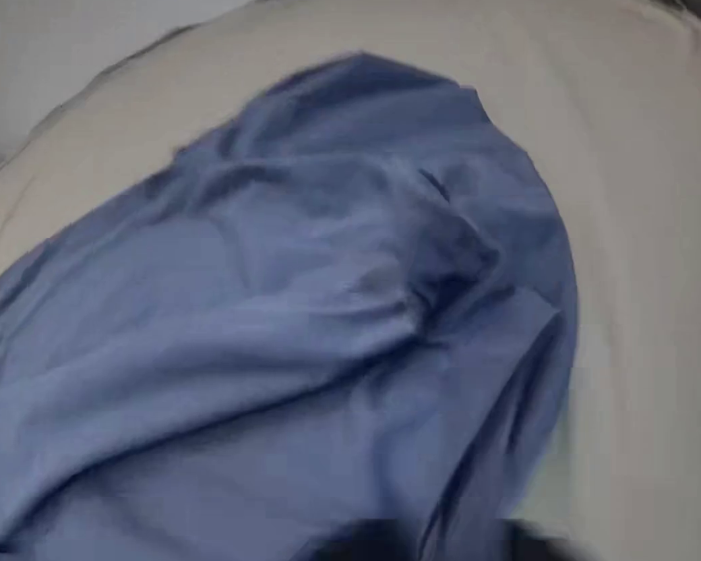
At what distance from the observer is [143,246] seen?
22.2 centimetres

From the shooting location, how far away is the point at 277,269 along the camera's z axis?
0.171 meters

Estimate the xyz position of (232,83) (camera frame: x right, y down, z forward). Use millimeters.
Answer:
(-137, -219, 391)

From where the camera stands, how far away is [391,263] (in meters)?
0.150

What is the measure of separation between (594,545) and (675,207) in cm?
17.2

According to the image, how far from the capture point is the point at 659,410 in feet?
0.323

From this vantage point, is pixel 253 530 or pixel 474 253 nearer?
pixel 253 530

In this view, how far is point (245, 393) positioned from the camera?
0.454 feet

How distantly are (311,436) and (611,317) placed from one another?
0.406 ft

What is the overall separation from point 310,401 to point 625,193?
0.183 m

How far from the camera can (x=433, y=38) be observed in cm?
34.4

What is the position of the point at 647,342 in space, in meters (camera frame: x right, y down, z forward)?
(0.112, 0.019, 0.115)

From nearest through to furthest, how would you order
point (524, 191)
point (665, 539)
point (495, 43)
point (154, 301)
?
point (665, 539)
point (524, 191)
point (154, 301)
point (495, 43)

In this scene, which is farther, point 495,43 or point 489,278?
point 495,43

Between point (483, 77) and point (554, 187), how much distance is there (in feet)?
0.472

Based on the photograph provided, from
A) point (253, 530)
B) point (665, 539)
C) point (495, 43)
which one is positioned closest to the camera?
point (665, 539)

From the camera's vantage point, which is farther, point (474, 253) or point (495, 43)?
point (495, 43)

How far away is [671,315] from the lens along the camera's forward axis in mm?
118

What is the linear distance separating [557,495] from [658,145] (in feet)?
0.728

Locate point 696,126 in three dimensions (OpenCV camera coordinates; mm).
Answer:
(237, -134, 191)

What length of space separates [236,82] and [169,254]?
0.273m

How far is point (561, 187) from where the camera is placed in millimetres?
174

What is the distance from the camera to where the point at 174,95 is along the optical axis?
44.5cm
